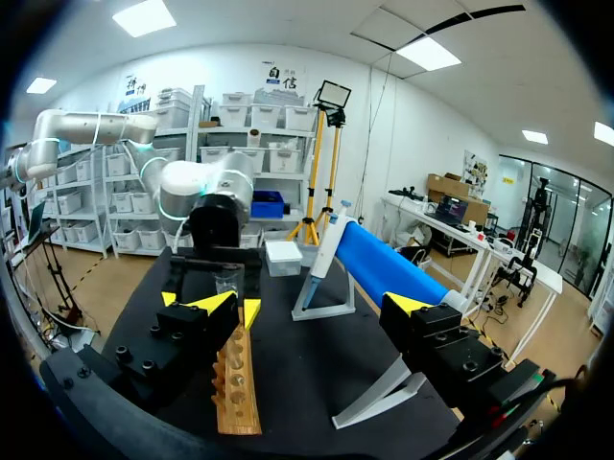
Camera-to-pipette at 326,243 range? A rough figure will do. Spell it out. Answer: thirty-five centimetres
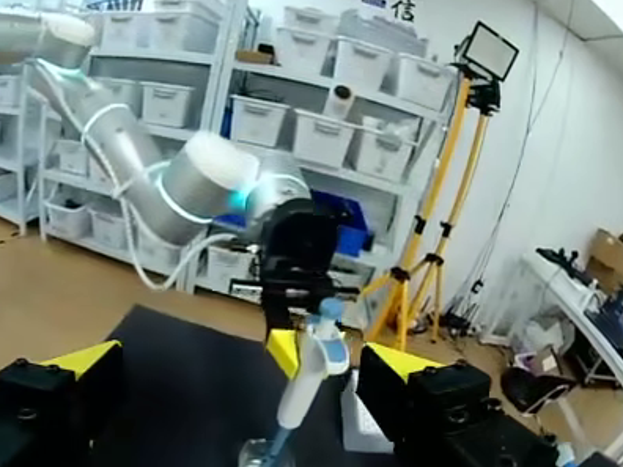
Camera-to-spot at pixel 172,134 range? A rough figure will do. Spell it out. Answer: one hundred fifty-eight centimetres
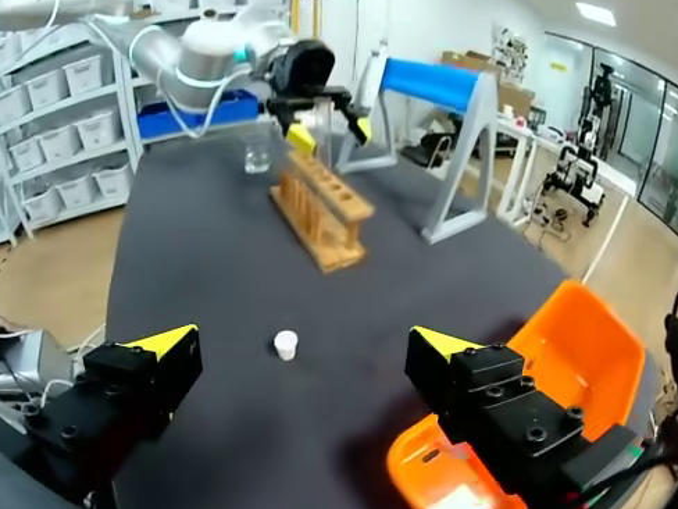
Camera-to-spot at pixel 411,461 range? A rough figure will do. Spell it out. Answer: twenty centimetres
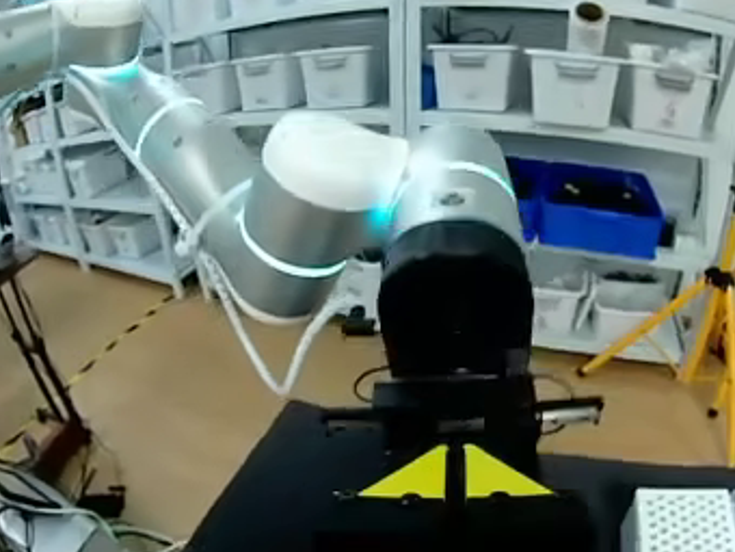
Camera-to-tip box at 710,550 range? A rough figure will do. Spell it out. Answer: twenty-six centimetres
